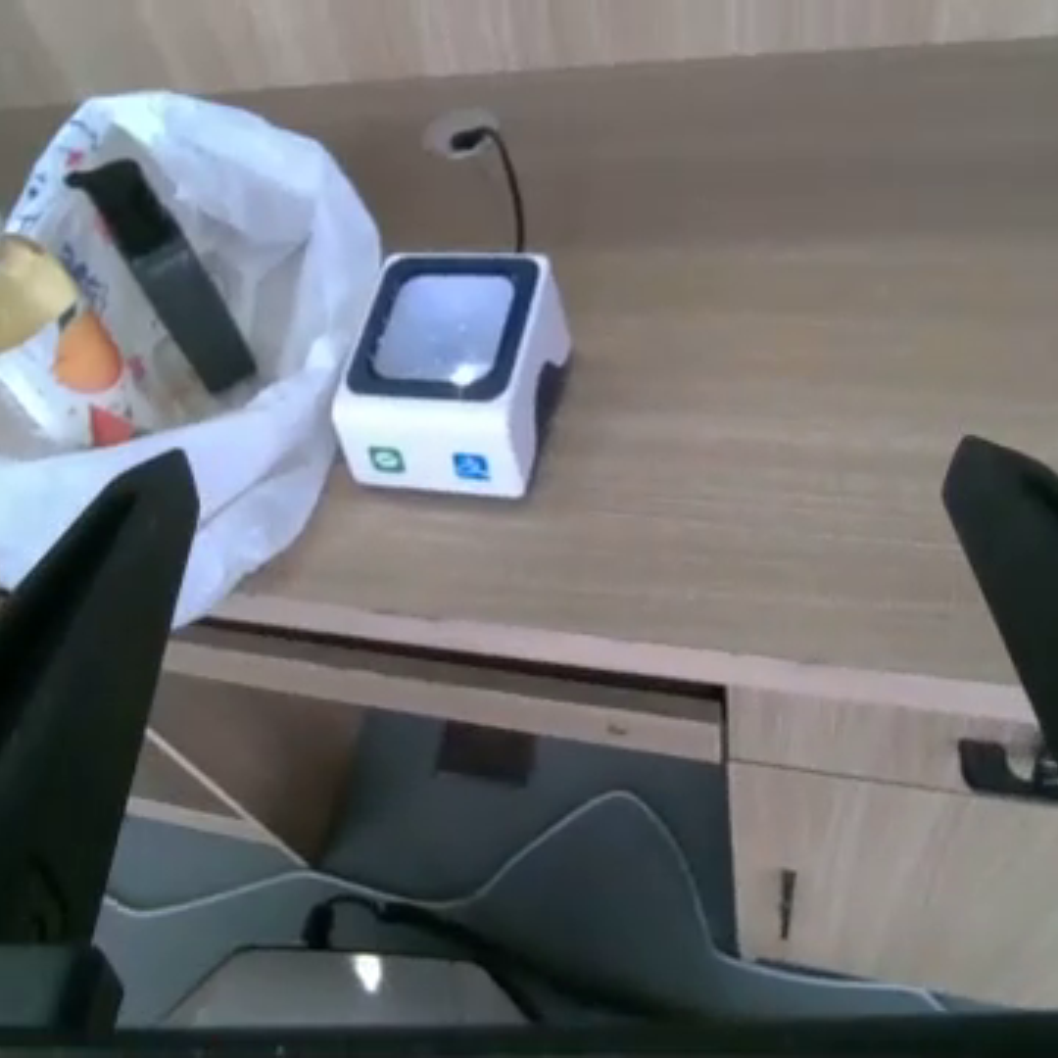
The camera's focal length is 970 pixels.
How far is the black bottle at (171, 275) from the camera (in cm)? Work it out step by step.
Physical span ≈ 13.8 cm
Edges: (99, 168), (242, 380)
Span in pixels = √((242 − 99)² + (380 − 168)²) = 256 px
Distance from the camera = focal length × physical span ÷ span in pixels = 970 × 13.8 ÷ 256 = 52.3 cm
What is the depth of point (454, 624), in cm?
45.6
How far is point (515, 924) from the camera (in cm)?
105.8
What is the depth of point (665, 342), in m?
0.538
